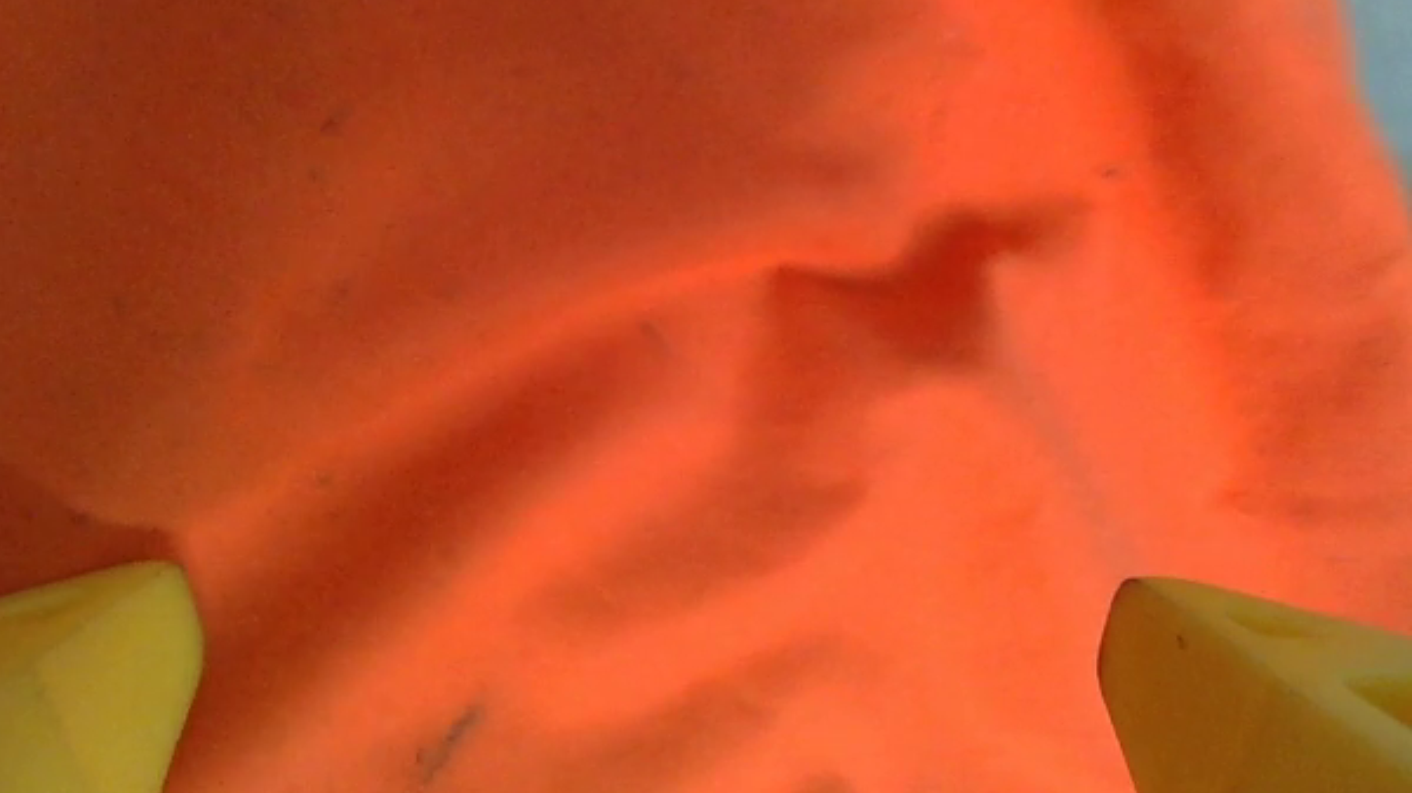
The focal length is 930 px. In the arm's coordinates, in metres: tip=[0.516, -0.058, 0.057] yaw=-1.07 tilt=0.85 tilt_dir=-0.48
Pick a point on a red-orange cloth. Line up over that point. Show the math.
Red-orange cloth: pixel (662, 215)
Where the gripper would land: (472, 544)
Offset right in the picture ≈ 0.029 m
Offset up in the picture ≈ 0.042 m
Picture right, in the arm's axes = (cos(yaw), sin(yaw)) = (cos(-1.07), sin(-1.07)) = (0.480, -0.877)
Picture up, in the arm's axes = (-sin(yaw), cos(yaw)) = (0.877, 0.480)
Move = offset right × picture right + offset up × picture up = 0.029 × (0.480, -0.877) + 0.042 × (0.877, 0.480) = (0.051, -0.005) m
Goal = tip + move = (0.516, -0.058) + (0.051, -0.005) = (0.567, -0.063) m
Distance to move = √(0.051² + (-0.005)²) = 0.051 m
Lined up already (within 0.02 m)? 0.051 ≥ 0.02, so no
